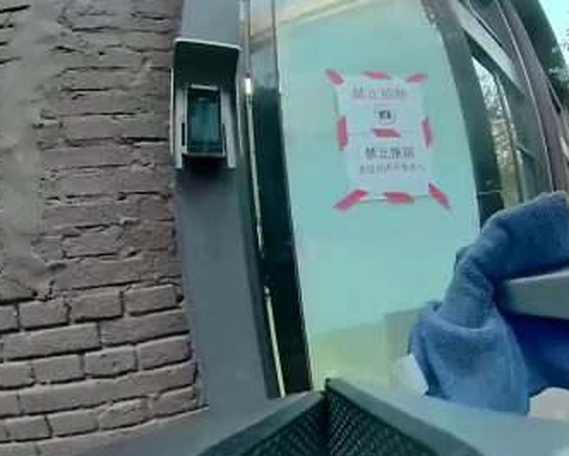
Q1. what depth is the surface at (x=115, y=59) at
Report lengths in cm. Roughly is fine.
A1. 56 cm.

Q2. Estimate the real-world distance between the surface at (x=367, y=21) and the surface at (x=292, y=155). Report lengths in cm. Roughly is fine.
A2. 61 cm.

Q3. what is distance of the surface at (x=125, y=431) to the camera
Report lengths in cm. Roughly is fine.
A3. 47 cm.

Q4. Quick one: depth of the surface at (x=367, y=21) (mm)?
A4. 801 mm.

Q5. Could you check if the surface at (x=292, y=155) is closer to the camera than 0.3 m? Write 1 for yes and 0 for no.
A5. 0

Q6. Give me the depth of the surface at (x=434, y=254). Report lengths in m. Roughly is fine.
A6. 0.73 m.

